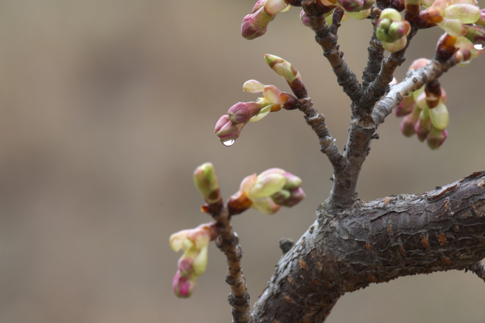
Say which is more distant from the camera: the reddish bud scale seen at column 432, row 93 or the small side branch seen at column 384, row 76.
reddish bud scale

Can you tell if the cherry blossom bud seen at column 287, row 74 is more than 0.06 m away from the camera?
yes

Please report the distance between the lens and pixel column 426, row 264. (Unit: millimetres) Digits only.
126

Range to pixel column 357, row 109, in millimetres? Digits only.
123

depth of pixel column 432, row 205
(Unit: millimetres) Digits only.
122

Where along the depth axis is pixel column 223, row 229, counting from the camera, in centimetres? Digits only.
9.4

